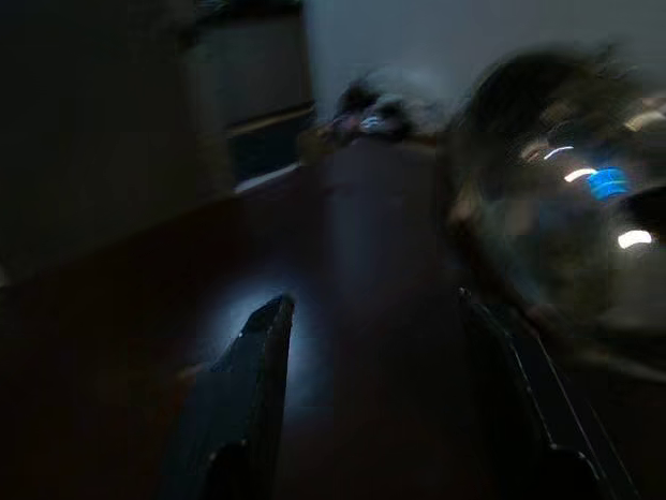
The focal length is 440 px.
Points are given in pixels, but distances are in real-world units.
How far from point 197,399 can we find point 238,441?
0.51 inches

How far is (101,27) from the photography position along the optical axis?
85.5 cm

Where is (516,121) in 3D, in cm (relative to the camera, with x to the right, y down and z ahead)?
(10.8, -7.6, 25.6)

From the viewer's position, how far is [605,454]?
6.4 centimetres

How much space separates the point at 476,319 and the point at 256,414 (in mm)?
54

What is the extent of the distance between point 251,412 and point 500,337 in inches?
1.91

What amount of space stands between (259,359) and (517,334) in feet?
0.166

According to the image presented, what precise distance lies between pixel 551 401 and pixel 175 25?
39.50 inches

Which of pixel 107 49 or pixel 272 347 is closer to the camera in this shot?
pixel 272 347

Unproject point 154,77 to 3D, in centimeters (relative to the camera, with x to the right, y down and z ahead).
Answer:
(-36.0, -34.8, 88.4)

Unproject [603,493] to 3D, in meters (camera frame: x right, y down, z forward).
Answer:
(0.037, 0.033, 0.059)

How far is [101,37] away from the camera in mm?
859

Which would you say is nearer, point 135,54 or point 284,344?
point 284,344

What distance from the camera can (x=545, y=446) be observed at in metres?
0.066

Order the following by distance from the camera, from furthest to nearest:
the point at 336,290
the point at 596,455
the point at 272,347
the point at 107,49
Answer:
the point at 107,49 > the point at 336,290 > the point at 272,347 > the point at 596,455

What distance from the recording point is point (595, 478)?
0.060 metres

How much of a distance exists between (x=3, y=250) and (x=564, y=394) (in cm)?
103.3

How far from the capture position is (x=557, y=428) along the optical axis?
0.067 meters

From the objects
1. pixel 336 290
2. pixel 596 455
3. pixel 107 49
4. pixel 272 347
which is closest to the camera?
pixel 596 455

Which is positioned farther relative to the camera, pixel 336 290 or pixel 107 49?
pixel 107 49

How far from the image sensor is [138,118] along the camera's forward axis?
0.884m

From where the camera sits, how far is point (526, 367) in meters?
0.075

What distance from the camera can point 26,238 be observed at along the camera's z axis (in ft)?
2.820
